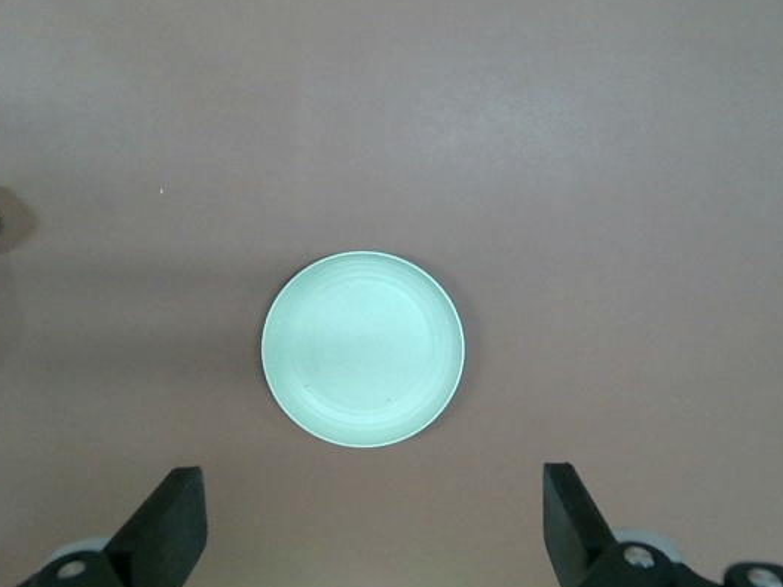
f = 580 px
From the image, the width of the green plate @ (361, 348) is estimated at 23 centimetres.
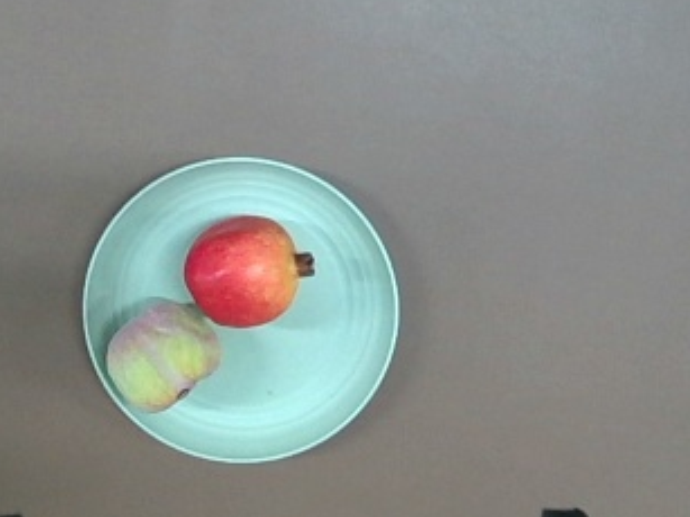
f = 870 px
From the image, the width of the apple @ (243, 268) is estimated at 7 centimetres.
